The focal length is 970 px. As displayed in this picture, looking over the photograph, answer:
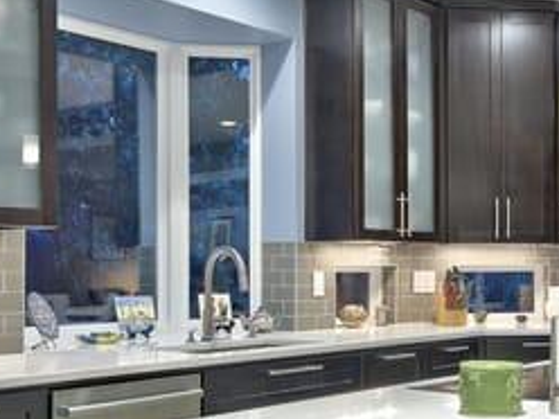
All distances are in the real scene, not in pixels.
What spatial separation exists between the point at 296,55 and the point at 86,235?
1.32 m

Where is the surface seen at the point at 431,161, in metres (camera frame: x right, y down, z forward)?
(0.80, -0.25, 5.03)

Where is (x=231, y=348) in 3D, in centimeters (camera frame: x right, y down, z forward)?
(-18, 54, 377)

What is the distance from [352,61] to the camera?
15.1 feet

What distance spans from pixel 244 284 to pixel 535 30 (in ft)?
8.09

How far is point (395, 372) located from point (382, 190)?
0.99 metres

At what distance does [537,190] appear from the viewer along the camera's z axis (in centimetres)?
516

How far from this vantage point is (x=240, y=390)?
11.4 feet

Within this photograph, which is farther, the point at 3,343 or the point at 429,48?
the point at 429,48

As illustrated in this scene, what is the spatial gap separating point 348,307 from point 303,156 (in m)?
0.77

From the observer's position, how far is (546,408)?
2037 mm

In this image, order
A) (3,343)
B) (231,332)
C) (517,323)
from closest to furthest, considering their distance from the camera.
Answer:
1. (3,343)
2. (231,332)
3. (517,323)

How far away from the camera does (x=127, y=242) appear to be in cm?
439

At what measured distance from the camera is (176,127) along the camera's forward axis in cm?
462

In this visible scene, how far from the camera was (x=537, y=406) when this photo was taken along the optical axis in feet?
6.79

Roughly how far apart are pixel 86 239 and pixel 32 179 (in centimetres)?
91

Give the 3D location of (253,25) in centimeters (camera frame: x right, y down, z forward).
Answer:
(-11, -82, 448)

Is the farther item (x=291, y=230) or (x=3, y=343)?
(x=291, y=230)

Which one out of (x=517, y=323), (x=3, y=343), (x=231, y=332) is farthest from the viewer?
(x=517, y=323)

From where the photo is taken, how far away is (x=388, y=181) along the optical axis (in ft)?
15.7

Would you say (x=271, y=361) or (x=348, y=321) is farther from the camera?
(x=348, y=321)

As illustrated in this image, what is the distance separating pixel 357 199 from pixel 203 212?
0.73 meters

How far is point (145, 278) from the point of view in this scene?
14.6 feet
